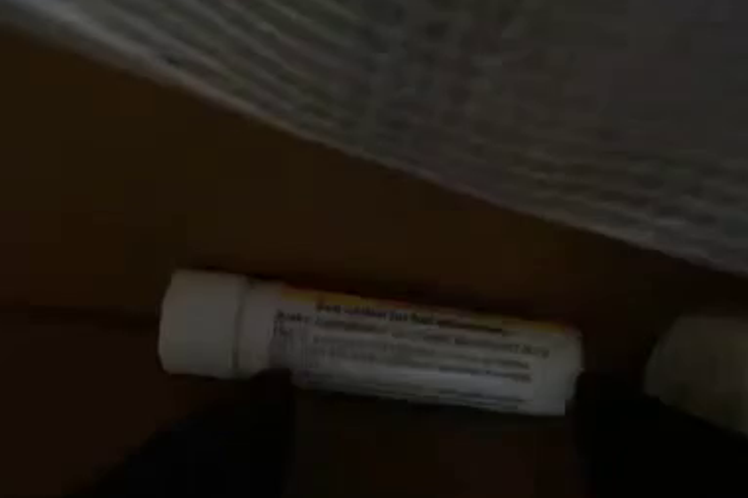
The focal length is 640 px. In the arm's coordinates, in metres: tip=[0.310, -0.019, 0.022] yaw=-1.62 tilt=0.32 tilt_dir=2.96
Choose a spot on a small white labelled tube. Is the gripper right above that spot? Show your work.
Small white labelled tube: pixel (367, 345)
Where the gripper would land: (439, 391)
Gap right in the image ~ -0.012 m
Gap up in the image ~ 0.008 m
Image right, in the arm's axes = (cos(yaw), sin(yaw)) = (cos(-1.62), sin(-1.62)) = (-0.049, -0.999)
Image up, in the arm's axes = (-sin(yaw), cos(yaw)) = (0.999, -0.049)
Move = gap right * image right + gap up * image up = -0.012 * (-0.049, -0.999) + 0.008 * (0.999, -0.049) = (0.009, 0.012) m
New position = tip + move = (0.310, -0.019) + (0.009, 0.012) = (0.319, -0.007) m
Distance to move = sqrt(0.009**2 + 0.012**2) = 0.015 m
Lined up (within 0.02 m)? 0.015 < 0.02, so yes
